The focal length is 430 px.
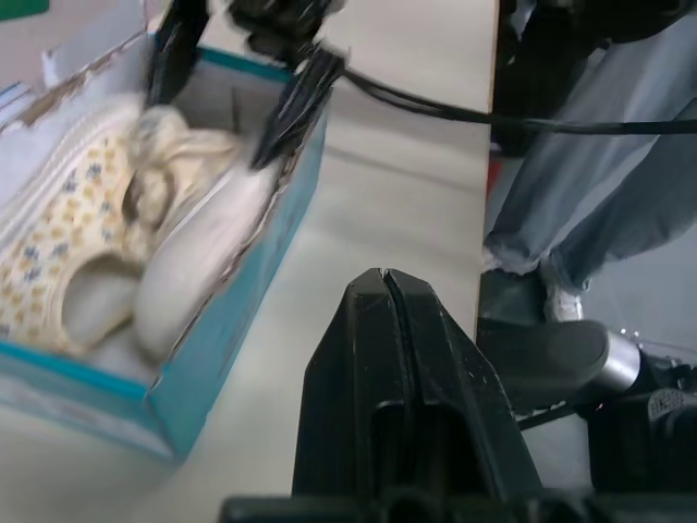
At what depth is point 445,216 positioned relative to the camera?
1.083ft

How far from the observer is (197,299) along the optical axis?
18.9 centimetres

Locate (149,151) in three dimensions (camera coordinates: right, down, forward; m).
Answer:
(-0.110, -0.061, 0.234)

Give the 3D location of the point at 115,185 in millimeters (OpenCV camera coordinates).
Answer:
(-124, -41, 227)

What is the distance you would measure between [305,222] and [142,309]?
0.454 feet

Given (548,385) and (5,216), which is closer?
(5,216)

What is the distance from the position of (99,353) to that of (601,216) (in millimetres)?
996

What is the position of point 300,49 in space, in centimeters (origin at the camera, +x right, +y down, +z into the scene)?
(-2.9, -12.8, 25.7)

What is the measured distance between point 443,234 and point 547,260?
86.0cm

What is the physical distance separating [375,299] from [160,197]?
18.9 centimetres

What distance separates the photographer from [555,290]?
104.3 cm

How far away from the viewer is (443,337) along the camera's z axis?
6.9 centimetres

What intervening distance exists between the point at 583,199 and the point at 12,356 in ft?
3.187

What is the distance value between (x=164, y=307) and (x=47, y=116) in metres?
0.125

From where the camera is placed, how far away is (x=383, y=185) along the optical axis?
13.38 inches

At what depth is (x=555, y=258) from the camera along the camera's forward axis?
3.431 ft

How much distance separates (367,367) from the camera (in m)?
0.063

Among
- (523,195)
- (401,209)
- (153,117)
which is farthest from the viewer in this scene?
(523,195)

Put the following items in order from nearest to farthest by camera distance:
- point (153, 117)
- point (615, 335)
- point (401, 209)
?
1. point (153, 117)
2. point (401, 209)
3. point (615, 335)

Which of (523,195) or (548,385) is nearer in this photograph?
(548,385)

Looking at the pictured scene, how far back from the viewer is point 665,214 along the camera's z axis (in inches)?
33.48

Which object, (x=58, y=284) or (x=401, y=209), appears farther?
(x=401, y=209)

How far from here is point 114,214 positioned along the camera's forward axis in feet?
0.731
